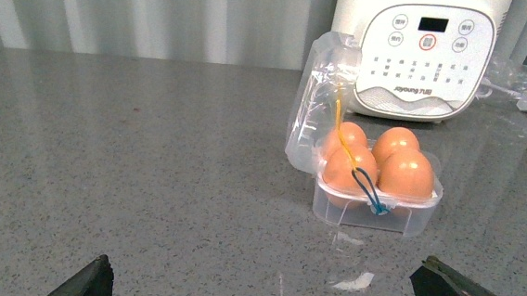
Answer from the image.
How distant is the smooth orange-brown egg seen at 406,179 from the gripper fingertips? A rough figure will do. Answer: My estimate: 22cm.
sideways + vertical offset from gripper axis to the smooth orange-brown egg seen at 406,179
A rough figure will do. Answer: You'd move 13cm to the right and 6cm down.
